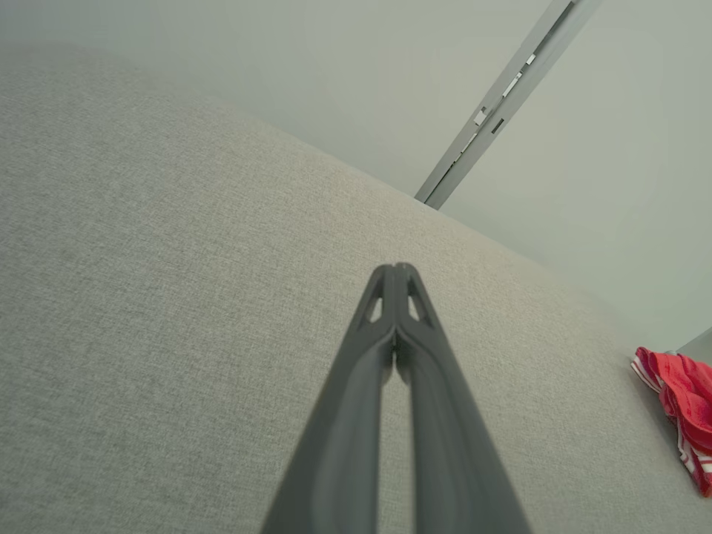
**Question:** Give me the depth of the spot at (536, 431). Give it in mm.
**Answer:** 304

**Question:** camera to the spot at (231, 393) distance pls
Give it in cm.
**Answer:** 21.4

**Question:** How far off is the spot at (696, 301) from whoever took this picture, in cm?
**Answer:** 100.0

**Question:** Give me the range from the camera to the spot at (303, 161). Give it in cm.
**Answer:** 44.0

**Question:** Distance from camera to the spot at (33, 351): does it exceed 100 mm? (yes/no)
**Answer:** Yes

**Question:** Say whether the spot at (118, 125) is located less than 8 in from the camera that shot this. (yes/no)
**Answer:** No

